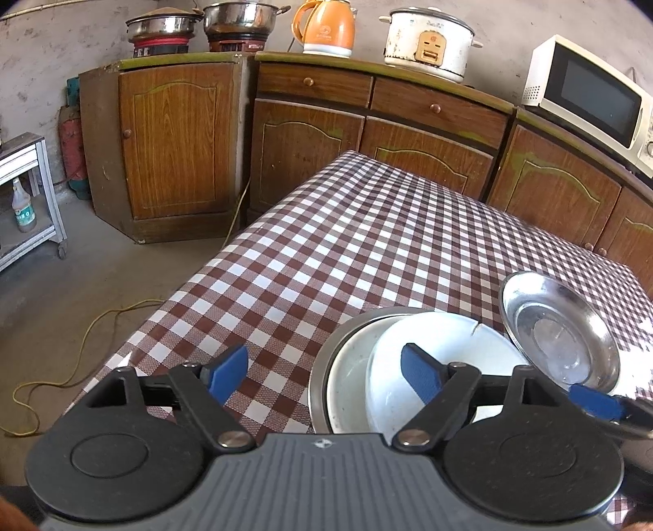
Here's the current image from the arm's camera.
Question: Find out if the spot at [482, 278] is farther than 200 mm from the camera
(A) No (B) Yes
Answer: B

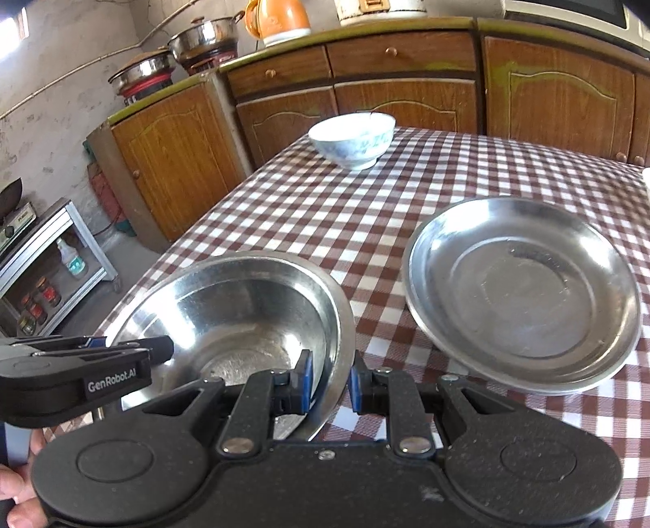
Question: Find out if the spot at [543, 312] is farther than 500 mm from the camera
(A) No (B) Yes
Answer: A

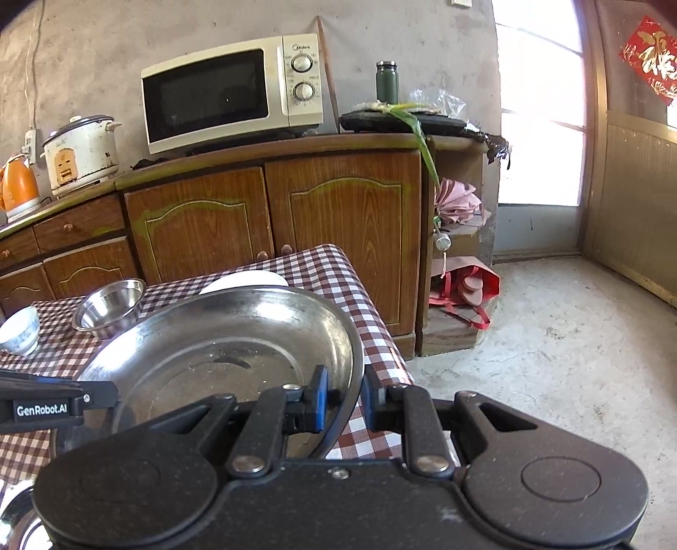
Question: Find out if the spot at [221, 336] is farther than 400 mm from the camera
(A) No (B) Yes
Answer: A

